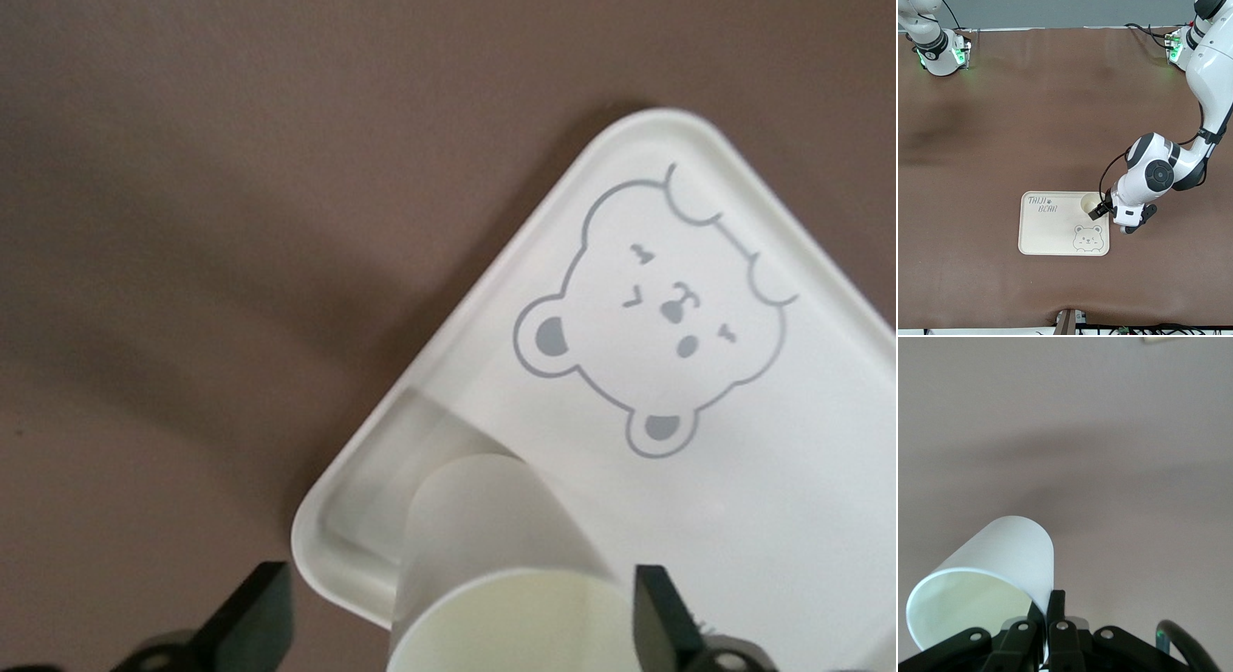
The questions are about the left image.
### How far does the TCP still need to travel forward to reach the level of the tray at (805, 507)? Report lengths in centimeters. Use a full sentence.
The gripper's remaining advance to be level with the tray at (805, 507) is 11 centimeters.

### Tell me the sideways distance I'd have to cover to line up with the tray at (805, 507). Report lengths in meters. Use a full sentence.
The lateral shift required before the jaws line up with the tray at (805, 507) is 0.15 meters right.

